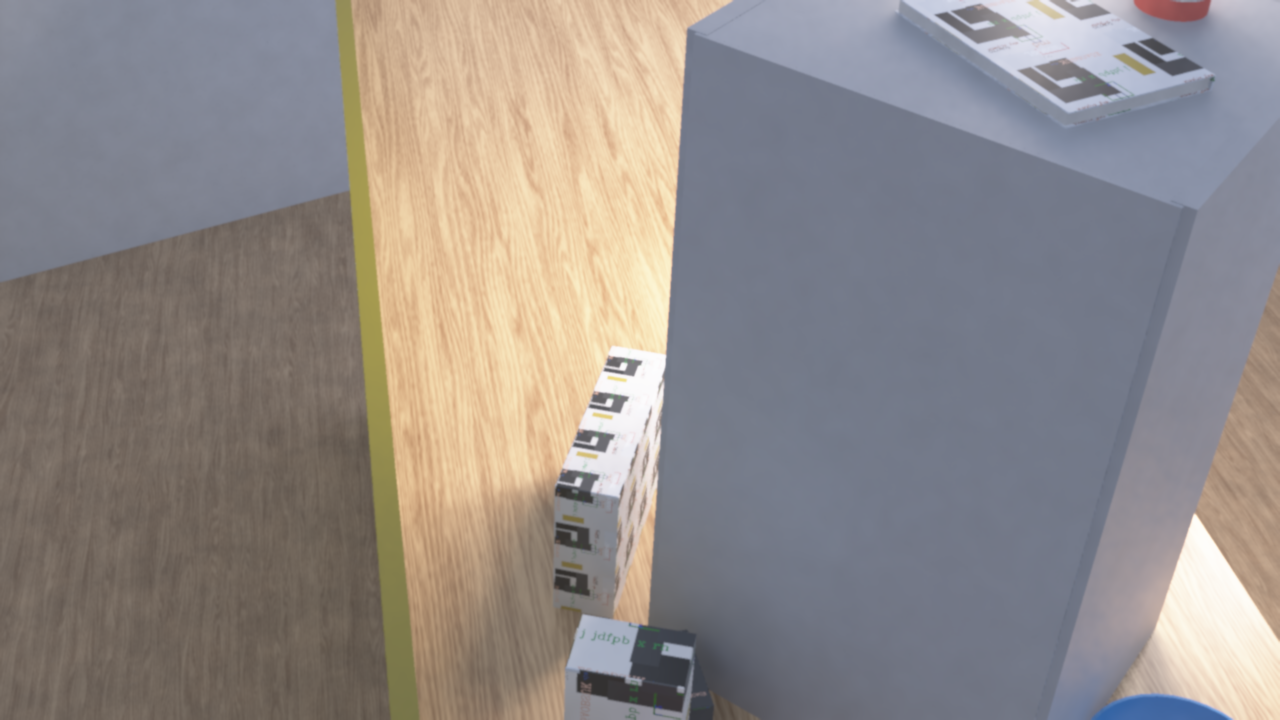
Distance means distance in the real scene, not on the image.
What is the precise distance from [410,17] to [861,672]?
1.509 m

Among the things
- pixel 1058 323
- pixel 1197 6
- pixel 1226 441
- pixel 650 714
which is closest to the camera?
pixel 1058 323

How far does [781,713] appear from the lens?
4.586 feet

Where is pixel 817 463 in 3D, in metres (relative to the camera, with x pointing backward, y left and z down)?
(-1.225, -0.134, 0.078)

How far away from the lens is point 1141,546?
1.262 m

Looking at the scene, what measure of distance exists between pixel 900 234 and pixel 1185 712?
0.598 meters

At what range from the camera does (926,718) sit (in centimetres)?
128.9

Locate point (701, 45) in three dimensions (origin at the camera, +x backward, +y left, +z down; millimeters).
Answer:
(-1099, -42, -213)

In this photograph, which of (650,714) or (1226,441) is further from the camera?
(1226,441)

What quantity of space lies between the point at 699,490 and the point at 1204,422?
1.323 feet

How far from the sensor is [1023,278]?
1.033m

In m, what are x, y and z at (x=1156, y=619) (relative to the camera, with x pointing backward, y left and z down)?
(-1.508, -0.481, 0.241)

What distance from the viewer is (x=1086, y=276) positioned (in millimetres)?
1004

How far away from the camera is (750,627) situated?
136.7 centimetres

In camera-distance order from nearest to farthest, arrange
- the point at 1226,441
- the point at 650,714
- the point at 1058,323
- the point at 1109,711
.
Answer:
the point at 1058,323
the point at 650,714
the point at 1109,711
the point at 1226,441

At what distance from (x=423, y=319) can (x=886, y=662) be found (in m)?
0.787

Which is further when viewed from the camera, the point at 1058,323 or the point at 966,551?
the point at 966,551

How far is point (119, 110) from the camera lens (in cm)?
330.0

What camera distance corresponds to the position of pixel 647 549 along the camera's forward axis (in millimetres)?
1582

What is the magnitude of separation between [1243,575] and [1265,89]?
1954 mm

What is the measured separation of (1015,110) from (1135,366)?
17.8 cm

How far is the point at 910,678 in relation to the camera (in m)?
1.278
